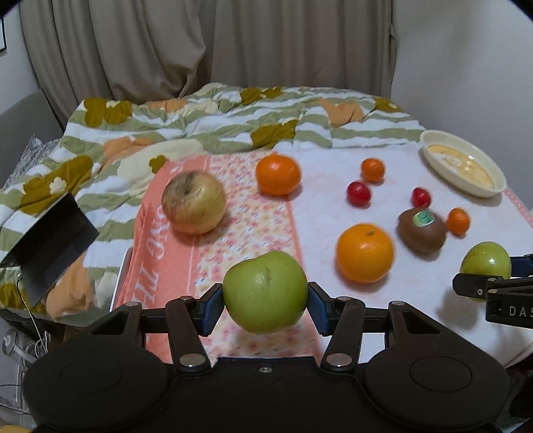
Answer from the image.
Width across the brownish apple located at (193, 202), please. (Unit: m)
0.068 metres.
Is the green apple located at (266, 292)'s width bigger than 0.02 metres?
Yep.
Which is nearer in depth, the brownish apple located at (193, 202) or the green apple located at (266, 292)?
The green apple.
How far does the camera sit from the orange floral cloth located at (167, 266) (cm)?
25.2 centimetres.
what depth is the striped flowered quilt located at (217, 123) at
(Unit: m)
0.845 metres.
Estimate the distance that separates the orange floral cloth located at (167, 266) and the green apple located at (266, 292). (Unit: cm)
16.6 centimetres.
